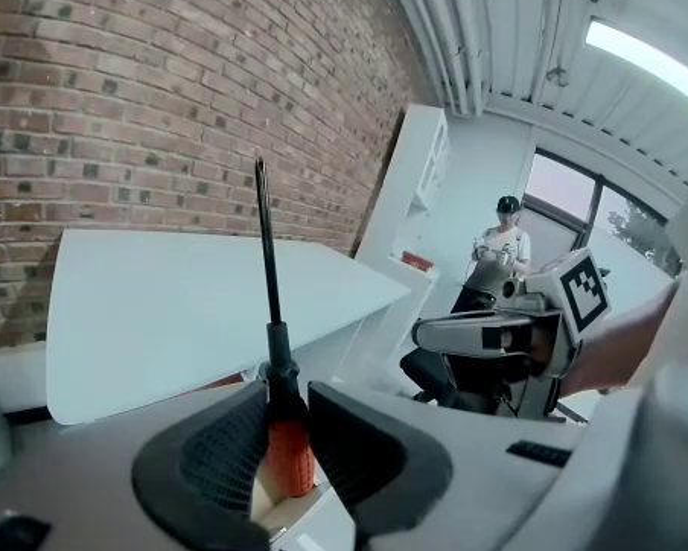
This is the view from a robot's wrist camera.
Depth of the screwdriver at 277,331 from the viewer? Tell me briefly.
Approximately 10.1 cm.

Depth check: is point 291,232 in front of point 238,309 from the camera's point of view? Yes or no?
No

Which one's further back, point 134,359 or point 73,213? Tell me briefly.
Point 73,213 sits farther back.

Point 446,168 vs point 434,113: is the first one nearer the camera? Yes or no?
No

how far point 446,168 from the screwdriver at 277,331
Tell me briefly.
Close to 279.5 cm.

Give me the depth of point 302,114. Tell me briefly.
Maybe 88.2 cm.

